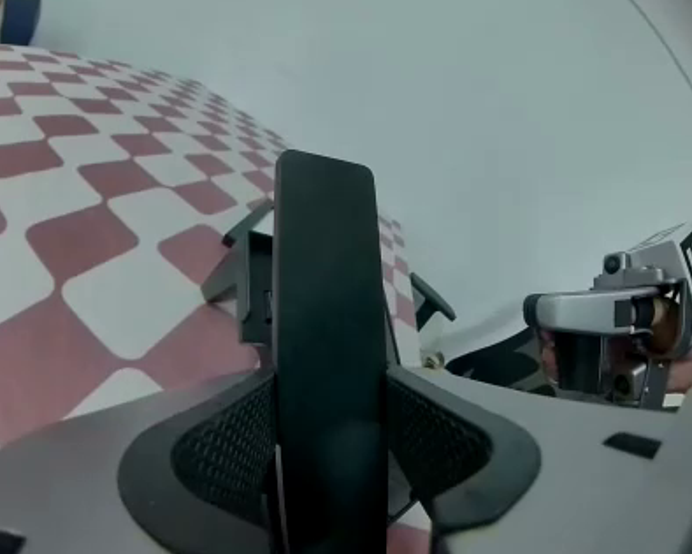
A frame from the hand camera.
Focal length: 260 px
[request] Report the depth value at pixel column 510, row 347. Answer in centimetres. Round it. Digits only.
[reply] 87
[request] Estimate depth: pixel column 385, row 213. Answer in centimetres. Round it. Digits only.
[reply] 90
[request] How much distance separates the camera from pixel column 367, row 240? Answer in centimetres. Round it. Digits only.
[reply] 10
